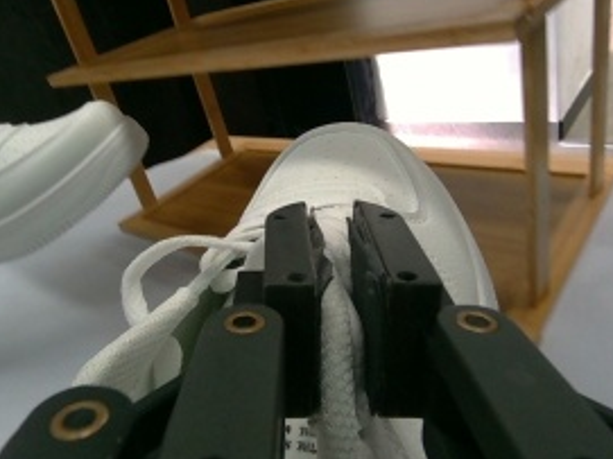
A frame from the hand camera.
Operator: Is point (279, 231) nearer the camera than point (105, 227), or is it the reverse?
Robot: point (279, 231)
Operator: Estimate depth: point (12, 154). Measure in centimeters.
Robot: 32.4
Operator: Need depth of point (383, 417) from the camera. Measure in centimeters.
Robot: 8.9
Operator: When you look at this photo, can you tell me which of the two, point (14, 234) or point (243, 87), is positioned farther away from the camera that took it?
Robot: point (243, 87)
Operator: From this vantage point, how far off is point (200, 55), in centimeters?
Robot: 35.0
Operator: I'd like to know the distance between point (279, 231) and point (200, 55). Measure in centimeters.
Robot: 27.5
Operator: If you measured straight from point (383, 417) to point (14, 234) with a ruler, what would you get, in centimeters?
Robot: 33.0
